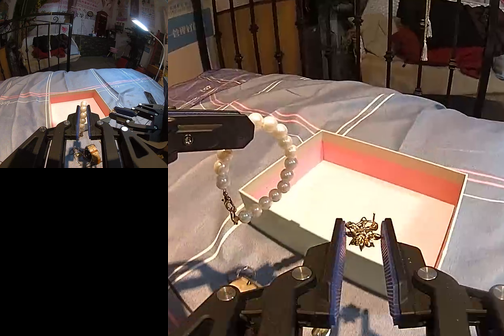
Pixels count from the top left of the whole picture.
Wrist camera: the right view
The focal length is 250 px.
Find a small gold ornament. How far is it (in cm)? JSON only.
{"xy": [361, 233], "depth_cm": 12.5}
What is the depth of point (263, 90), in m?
0.557
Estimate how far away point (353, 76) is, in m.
1.401
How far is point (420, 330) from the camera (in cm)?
16.4
